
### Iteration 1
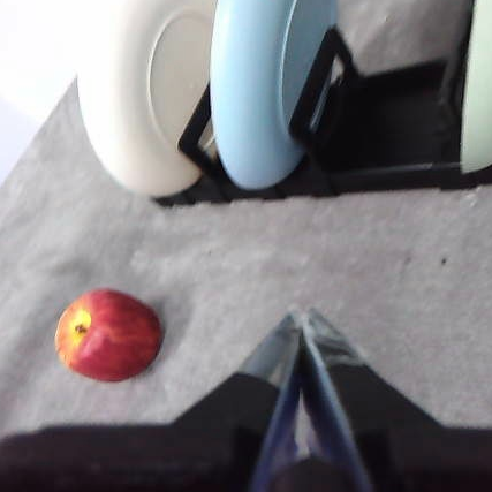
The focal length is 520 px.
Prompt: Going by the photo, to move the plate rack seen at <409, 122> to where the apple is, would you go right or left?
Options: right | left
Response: left

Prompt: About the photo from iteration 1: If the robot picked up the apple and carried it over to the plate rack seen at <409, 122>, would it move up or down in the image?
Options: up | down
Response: up


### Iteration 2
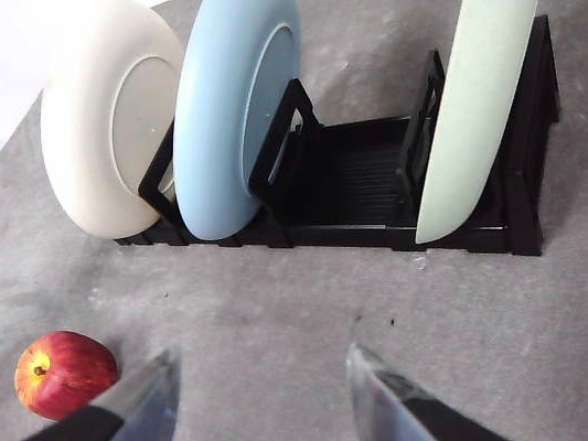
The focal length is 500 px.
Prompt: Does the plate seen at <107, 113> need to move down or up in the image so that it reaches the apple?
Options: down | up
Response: down

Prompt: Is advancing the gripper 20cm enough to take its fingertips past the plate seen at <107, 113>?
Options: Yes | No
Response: No

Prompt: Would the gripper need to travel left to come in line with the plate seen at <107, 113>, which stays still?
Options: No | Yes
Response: Yes

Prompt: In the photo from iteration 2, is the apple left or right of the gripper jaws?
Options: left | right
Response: left

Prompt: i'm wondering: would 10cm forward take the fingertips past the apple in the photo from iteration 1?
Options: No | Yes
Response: No

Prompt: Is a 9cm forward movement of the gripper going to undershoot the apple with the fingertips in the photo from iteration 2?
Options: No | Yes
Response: Yes

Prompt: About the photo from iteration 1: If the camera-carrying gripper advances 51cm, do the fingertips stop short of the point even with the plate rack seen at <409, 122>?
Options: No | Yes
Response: No

